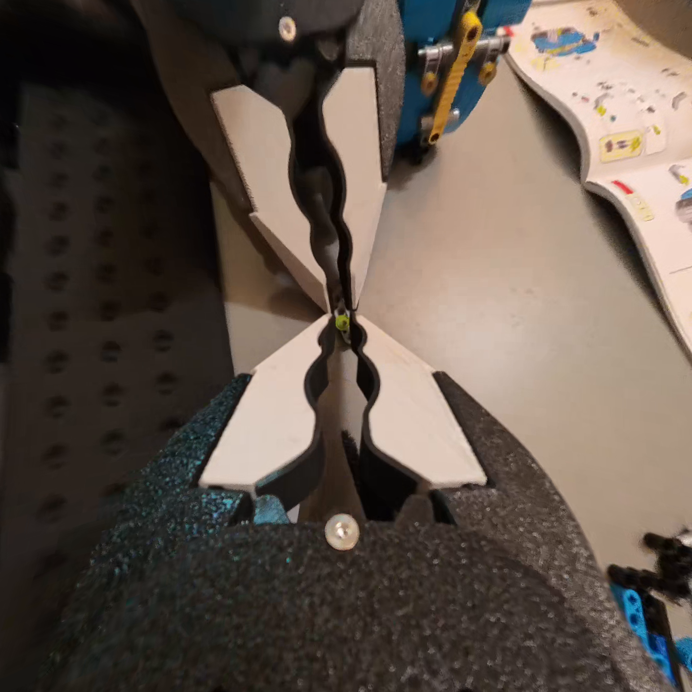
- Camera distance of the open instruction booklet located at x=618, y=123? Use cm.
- 20 centimetres
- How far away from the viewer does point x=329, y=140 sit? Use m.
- 0.12 metres
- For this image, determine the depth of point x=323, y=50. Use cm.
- 11 centimetres
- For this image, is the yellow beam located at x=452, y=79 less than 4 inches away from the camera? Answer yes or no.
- No
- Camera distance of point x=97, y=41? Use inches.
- 7 inches
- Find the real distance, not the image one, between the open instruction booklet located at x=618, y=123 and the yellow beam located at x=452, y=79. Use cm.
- 15 centimetres
